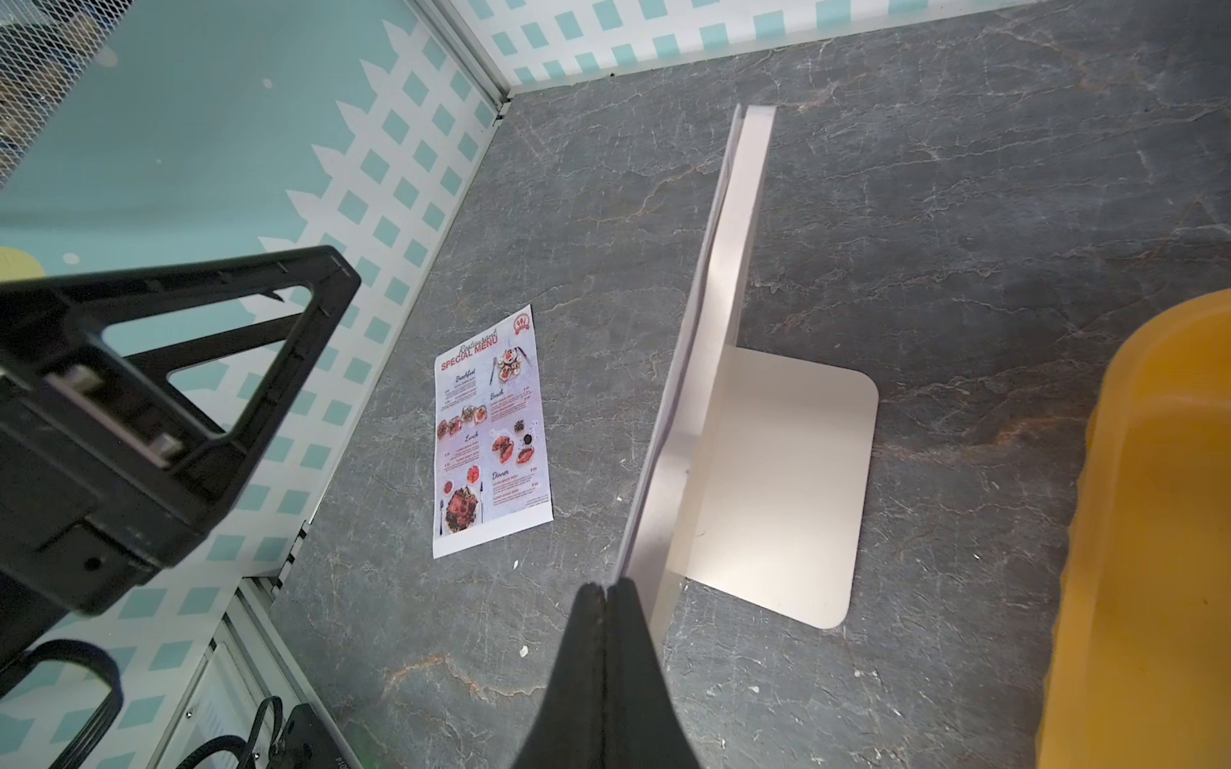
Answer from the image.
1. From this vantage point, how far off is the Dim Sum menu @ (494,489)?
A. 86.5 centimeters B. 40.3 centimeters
B.
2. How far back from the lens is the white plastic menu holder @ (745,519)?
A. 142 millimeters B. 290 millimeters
B.
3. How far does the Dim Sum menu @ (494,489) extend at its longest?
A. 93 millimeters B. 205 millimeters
B.
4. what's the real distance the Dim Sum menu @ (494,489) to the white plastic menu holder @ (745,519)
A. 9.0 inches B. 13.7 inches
A.
